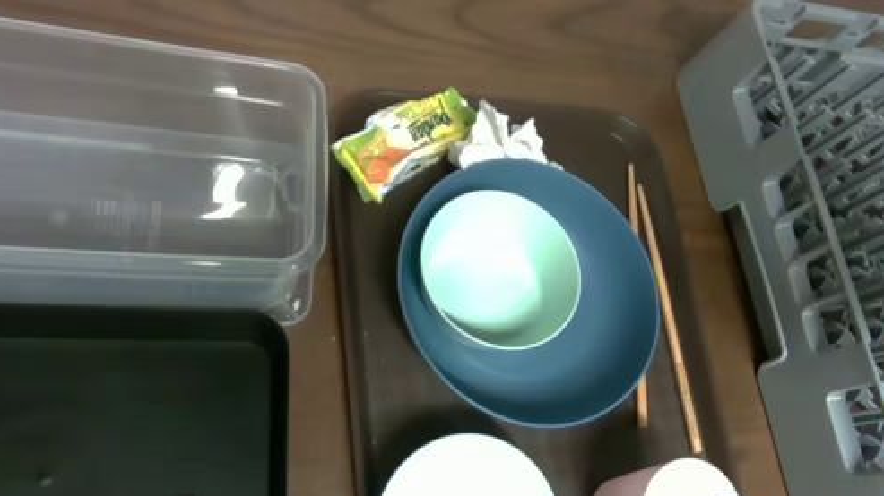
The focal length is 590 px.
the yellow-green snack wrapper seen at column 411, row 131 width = 5.3 cm
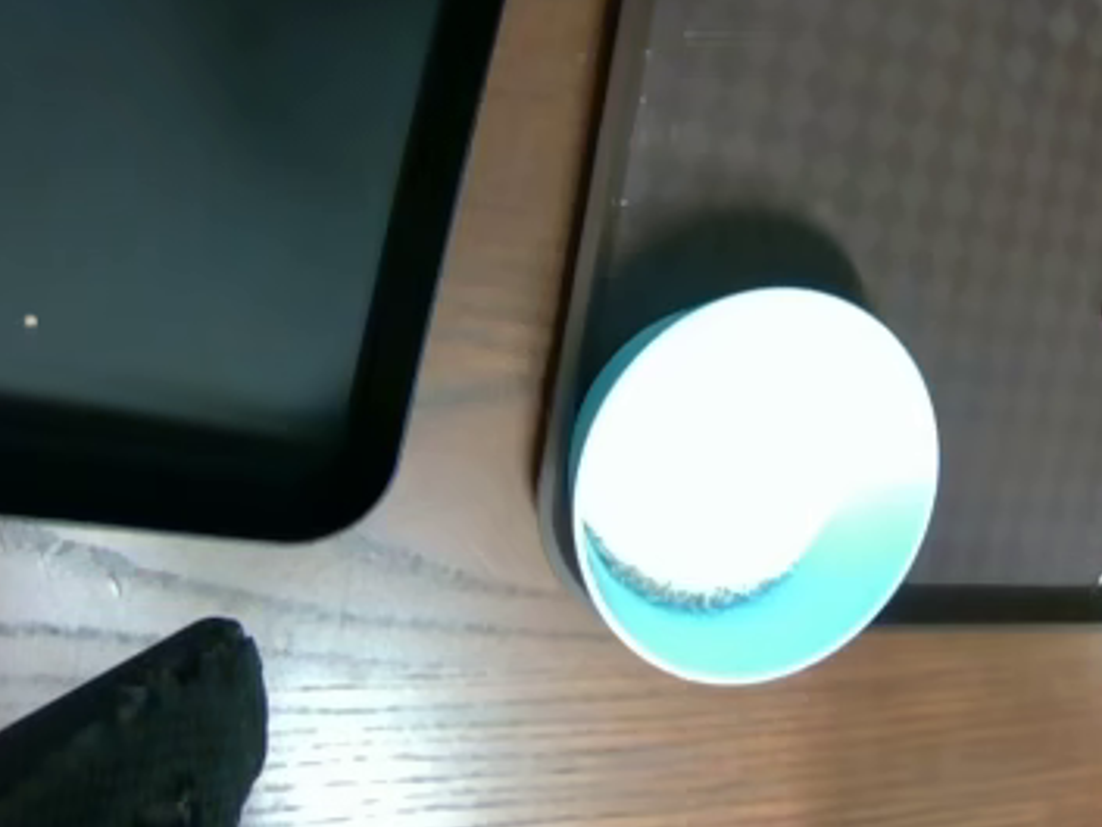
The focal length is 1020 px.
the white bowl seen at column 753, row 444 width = 11.5 cm
